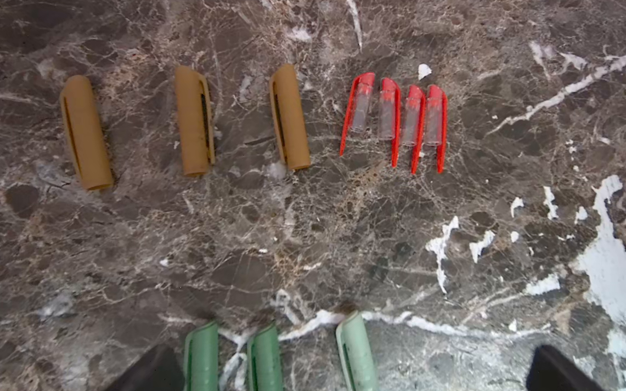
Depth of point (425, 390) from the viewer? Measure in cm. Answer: 22.5 centimeters
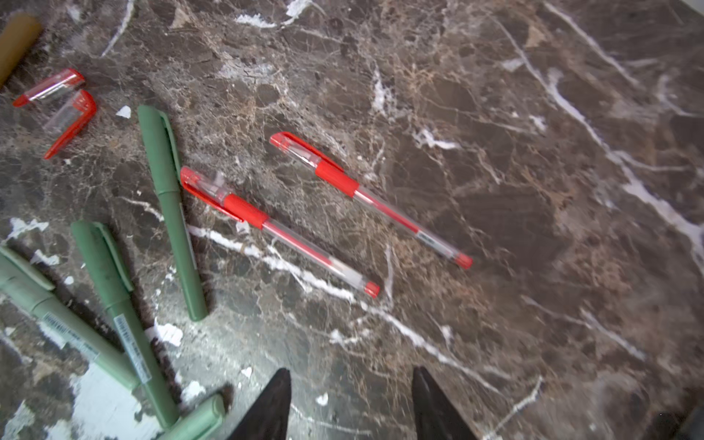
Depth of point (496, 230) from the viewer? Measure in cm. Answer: 16.3 centimeters
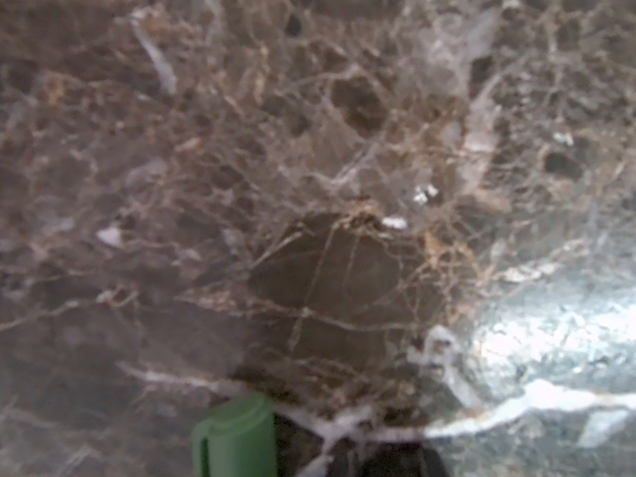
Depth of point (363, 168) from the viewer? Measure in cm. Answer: 7.9 centimeters
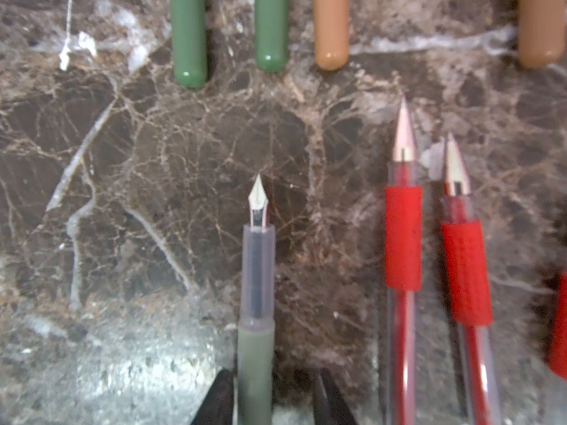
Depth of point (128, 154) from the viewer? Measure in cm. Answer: 10.0 centimeters
